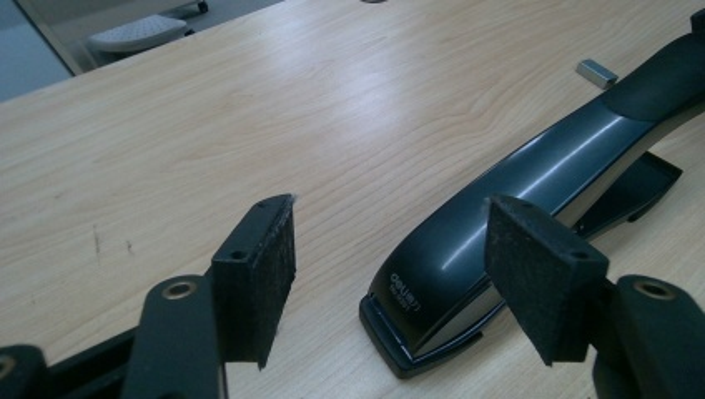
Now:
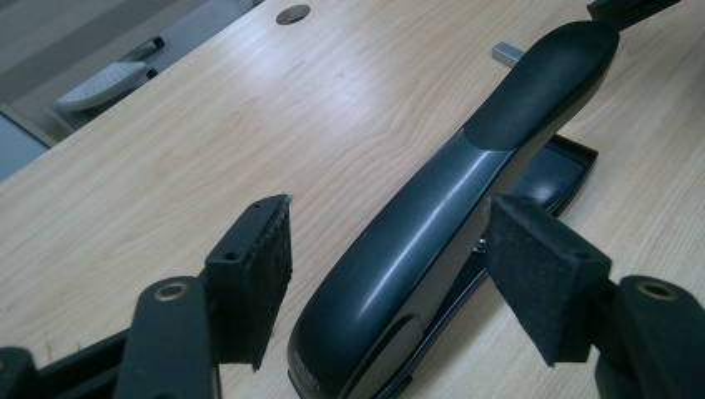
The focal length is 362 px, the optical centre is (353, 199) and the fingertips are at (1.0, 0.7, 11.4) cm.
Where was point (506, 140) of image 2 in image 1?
[647, 113]
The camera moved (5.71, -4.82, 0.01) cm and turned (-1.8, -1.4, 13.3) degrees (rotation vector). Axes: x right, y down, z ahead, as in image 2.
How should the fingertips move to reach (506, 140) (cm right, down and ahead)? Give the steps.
Same point in image 1: (647, 113)
Lens distortion: small
With the camera's turn undone = (647, 113) rotated by (1.8, 1.4, -13.3) degrees = (635, 30)
Parallax in x = 635 − 506 = 129 px
Pixels from centre = 635 − 353 = 282 px
Depth = (focal length × move right − pixels from centre × move ahead) / parallax = (362 × 5.71 − 282 × 0.01) / 129 = (2067.02 − 2.82) / 129 = 2064.2 / 129 = 16.0 cm
Right of the camera = (x − centre x) × depth / focal length = (506 − 353) × 16.0 / 362 = 6.8 cm
Down from the camera = (y − centre y) × depth / focal length = (140 − 199) × 16.0 / 362 = -2.6 cm
From the fingertips = (right, down, depth) − fingertips = (6.8, -2.6, 16.0) − (1.0, 0.7, 11.4) = (5.8, -3.3, 4.6) cm
Between the fingers? no
